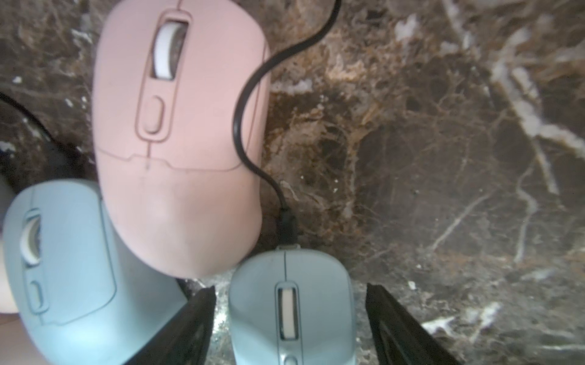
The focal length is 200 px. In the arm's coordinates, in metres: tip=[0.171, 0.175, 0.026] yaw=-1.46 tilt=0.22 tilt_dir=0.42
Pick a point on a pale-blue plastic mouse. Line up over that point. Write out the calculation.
Pale-blue plastic mouse: at (289, 316)
Spot straight below the gripper: (292, 297)
Offset right in the image ≈ 0.000 m
Offset up in the image ≈ 0.001 m
Image right, in the arm's axes = (cos(yaw), sin(yaw)) = (cos(-1.46), sin(-1.46)) = (0.111, -0.994)
Image up, in the arm's axes = (-sin(yaw), cos(yaw)) = (0.994, 0.111)
Move = offset right × image right + offset up × image up = 0.000 × (0.111, -0.994) + 0.001 × (0.994, 0.111) = (0.001, 0.000) m
Target = tip + move = (0.171, 0.175) + (0.001, 0.000) = (0.172, 0.175) m
Distance to move = √(0.001² + 0.000²) = 0.001 m
Already lined up (within 0.02 m)? 0.001 < 0.02, so yes
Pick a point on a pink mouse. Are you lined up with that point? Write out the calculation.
Pink mouse: at (180, 142)
Spot straight below the gripper: (292, 297)
Offset right in the image ≈ -0.032 m
Offset up in the image ≈ 0.068 m
Image right, in the arm's axes = (cos(yaw), sin(yaw)) = (cos(-1.46), sin(-1.46)) = (0.111, -0.994)
Image up, in the arm's axes = (-sin(yaw), cos(yaw)) = (0.994, 0.111)
Move = offset right × image right + offset up × image up = -0.032 × (0.111, -0.994) + 0.068 × (0.994, 0.111) = (0.064, 0.039) m
Target = tip + move = (0.171, 0.175) + (0.064, 0.039) = (0.235, 0.214) m
Distance to move = √(0.064² + 0.039²) = 0.075 m
Lined up (within 0.02 m)? 0.075 ≥ 0.02, so no
